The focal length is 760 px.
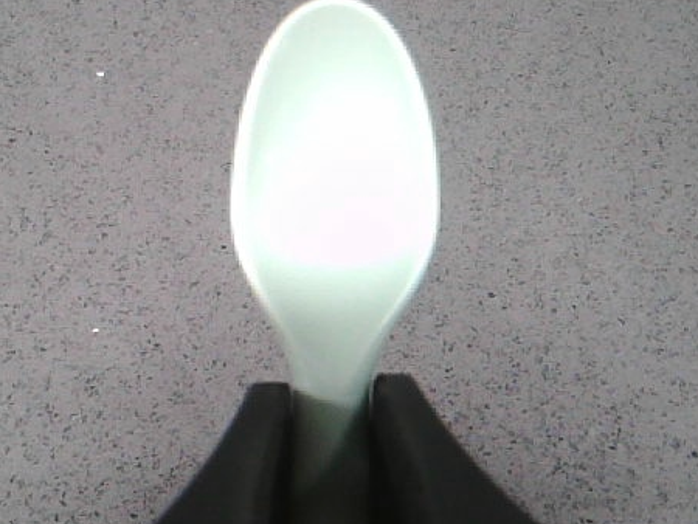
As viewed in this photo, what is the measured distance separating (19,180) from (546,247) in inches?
11.58

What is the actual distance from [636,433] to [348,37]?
12.04 inches

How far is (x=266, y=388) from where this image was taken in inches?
4.40

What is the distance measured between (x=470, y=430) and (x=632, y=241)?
0.140 meters

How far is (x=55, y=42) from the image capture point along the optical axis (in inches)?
18.63

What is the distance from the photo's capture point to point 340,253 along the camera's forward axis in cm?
13.2

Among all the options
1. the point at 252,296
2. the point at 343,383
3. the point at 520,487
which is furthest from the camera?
the point at 252,296

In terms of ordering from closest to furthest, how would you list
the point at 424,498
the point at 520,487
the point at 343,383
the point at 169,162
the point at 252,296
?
the point at 424,498, the point at 343,383, the point at 520,487, the point at 252,296, the point at 169,162

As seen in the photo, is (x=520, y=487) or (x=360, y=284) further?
(x=520, y=487)

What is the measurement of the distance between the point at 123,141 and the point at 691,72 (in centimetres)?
34.4

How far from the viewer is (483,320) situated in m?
0.397

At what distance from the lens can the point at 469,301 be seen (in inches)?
15.81

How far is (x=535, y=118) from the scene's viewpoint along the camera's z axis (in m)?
0.457

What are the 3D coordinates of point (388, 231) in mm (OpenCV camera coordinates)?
(7, -5, 131)

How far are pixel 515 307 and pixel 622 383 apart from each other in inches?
2.44

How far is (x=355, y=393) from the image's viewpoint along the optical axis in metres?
0.121

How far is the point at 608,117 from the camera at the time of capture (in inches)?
18.05

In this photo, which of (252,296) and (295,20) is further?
(252,296)

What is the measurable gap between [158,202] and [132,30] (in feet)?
0.429

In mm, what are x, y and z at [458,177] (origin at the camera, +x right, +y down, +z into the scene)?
(62, -48, 437)

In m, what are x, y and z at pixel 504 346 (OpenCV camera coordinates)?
(0.078, 0.042, 0.391)

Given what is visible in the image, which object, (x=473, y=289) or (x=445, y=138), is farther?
(x=445, y=138)

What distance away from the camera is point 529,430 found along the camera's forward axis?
0.372 m
